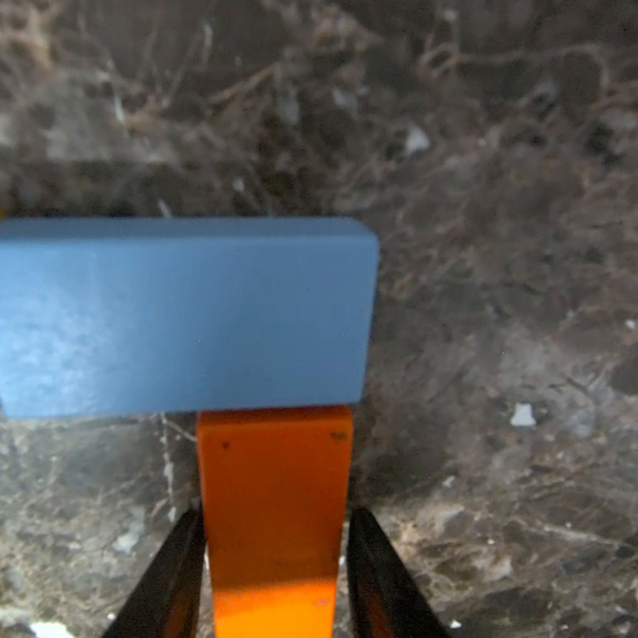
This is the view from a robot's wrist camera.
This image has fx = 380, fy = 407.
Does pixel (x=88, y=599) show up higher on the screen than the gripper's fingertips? No.
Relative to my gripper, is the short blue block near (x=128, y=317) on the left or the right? With respect to the fingers, the short blue block near (x=128, y=317) is located on the left.
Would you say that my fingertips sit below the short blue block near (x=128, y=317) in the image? Yes.
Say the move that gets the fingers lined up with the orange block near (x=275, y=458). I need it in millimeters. The end effector points straight at the orange block near (x=275, y=458) after shifting 0 mm to the right and 29 mm up.
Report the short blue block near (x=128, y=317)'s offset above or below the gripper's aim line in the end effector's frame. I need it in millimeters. The up/down offset of the short blue block near (x=128, y=317) from the tool axis, in the tool frame, is 60 mm up.
